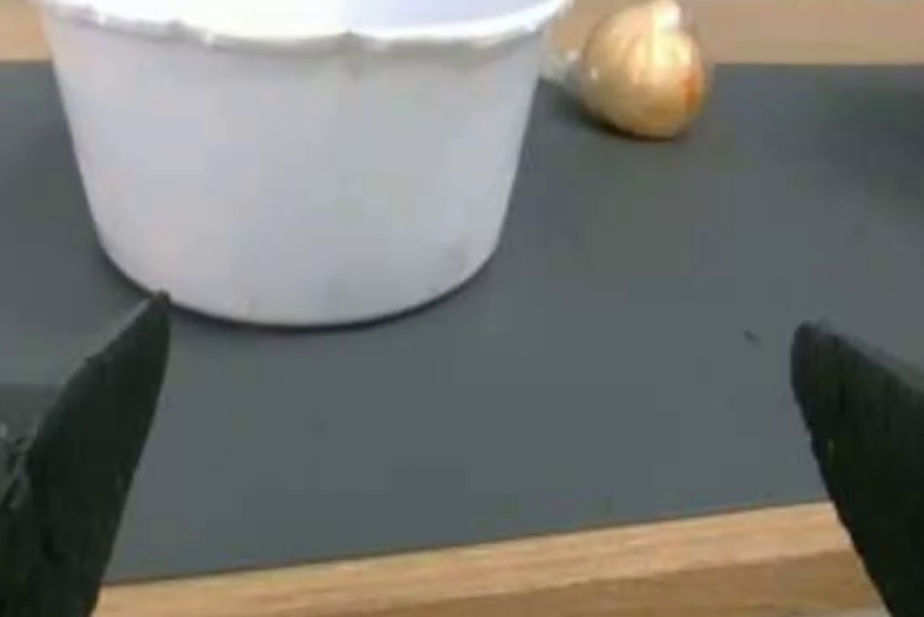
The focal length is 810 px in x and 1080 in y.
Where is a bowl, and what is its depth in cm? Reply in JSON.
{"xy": [293, 102], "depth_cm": 28.4}
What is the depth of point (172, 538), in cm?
24.9
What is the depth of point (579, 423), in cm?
30.1
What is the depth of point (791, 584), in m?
0.266
